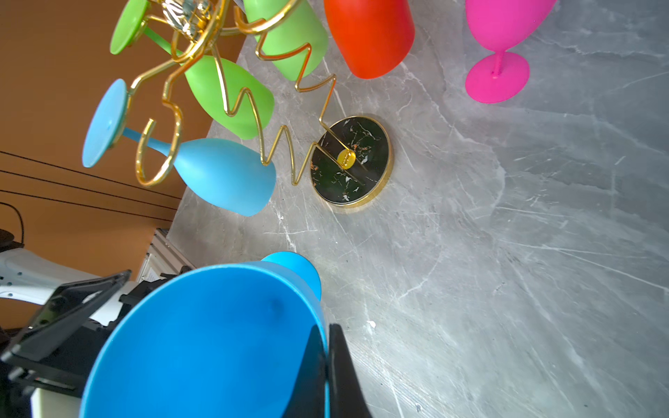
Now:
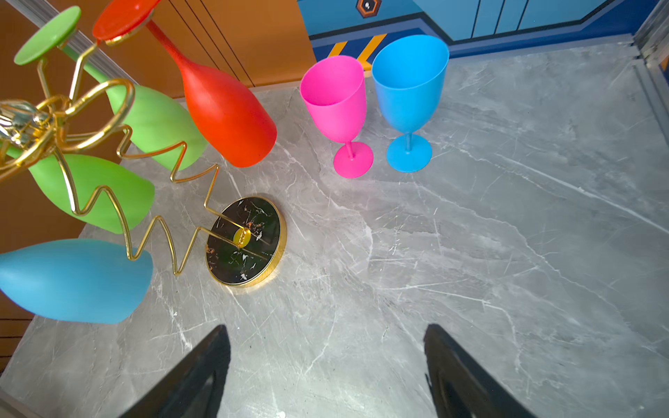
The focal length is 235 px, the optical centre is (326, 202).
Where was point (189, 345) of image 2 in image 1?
[293, 245]
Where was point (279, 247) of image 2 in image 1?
[385, 174]
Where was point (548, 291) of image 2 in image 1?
out of view
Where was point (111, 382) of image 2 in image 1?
[236, 257]
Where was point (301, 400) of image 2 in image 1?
[392, 318]
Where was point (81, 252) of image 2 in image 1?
[227, 150]
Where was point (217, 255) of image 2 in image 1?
[321, 173]
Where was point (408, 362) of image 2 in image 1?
[524, 324]
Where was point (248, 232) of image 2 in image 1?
[352, 154]
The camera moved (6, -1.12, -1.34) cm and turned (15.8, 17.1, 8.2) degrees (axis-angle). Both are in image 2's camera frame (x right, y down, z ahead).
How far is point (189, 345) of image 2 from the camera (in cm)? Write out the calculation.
Match in image 1: (293, 245)
Lens distortion: small, but non-square pixels can throw off triangulation
Depth by eye ~ 38.9 cm
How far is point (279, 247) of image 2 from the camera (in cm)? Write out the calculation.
Match in image 1: (385, 174)
Lens distortion: small
Without the rotation = (385, 174) rotated by (-15.8, -17.1, -8.2) degrees = (314, 236)
Shift in x = 314 - 279 = 35 px
Pixels from centre = 314 - 326 = -12 px
Depth = (focal length * move right - pixels from centre * move ahead) / shift = (235 * 6 - (-12) * (-1.34)) / 35 = (1410 - 16.08) / 35 = 1393.92 / 35 = 39.8 cm
